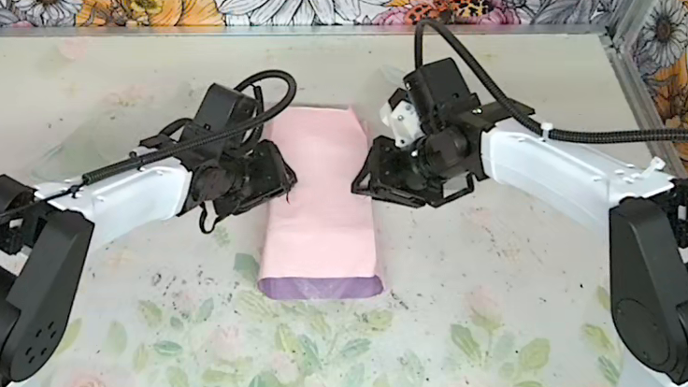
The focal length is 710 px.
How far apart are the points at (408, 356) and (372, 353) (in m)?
0.045
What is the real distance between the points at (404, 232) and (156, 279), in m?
0.347
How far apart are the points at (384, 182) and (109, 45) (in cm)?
62.5
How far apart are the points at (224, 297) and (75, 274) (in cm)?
43.2
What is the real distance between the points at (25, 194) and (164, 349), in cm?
41.8
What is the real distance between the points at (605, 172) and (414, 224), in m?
0.449
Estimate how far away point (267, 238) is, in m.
0.904
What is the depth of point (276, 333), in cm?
89.9
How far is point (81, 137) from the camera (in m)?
1.102
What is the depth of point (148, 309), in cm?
91.9
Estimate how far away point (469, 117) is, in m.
0.717
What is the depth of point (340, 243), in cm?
90.1
